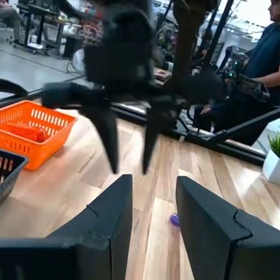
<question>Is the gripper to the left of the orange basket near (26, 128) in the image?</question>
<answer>No.</answer>
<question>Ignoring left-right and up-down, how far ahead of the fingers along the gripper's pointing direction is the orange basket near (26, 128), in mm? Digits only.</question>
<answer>350</answer>
